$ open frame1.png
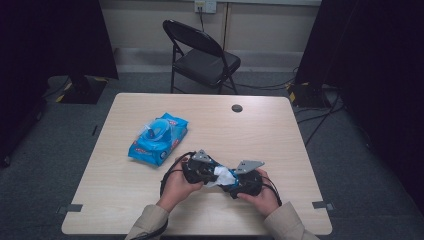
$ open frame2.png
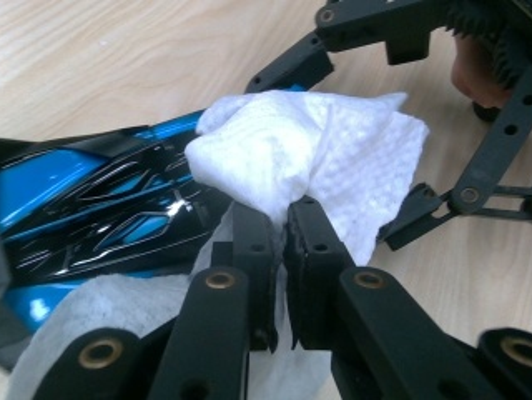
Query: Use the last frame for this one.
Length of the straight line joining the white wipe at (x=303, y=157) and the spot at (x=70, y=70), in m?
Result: About 0.13 m
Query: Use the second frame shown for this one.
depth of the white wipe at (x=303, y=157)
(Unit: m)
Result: About 0.09 m
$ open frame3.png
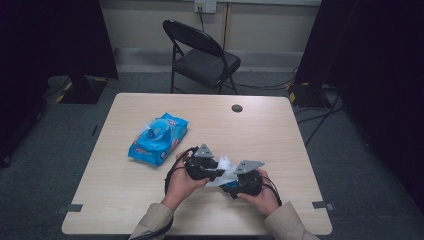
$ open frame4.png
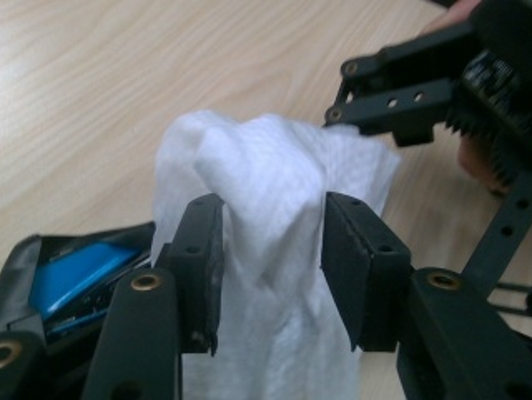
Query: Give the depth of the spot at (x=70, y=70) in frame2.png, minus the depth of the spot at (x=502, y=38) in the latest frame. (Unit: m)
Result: 0.04 m
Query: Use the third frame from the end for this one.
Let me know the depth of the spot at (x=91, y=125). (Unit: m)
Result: About 0.14 m
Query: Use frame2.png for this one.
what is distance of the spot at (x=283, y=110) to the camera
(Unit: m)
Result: About 0.09 m
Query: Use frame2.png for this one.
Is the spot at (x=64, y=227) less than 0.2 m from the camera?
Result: Yes
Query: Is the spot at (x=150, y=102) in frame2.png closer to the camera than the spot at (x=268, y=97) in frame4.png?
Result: Yes
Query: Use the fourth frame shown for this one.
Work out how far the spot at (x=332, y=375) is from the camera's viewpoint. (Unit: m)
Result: About 0.12 m
